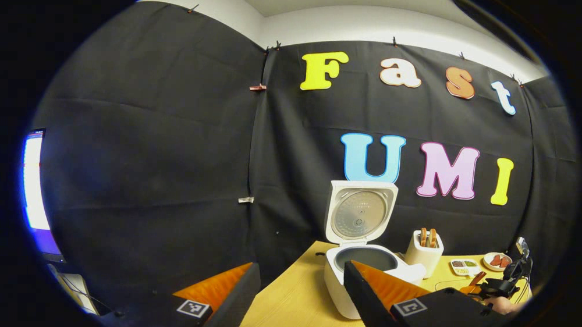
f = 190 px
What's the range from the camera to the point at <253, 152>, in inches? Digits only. 41.5
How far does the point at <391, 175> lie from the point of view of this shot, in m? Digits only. 0.793
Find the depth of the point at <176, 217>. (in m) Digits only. 0.627
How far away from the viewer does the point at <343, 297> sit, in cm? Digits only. 33.5
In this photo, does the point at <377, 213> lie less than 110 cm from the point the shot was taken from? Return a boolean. true
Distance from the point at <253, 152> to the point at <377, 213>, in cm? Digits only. 77.2
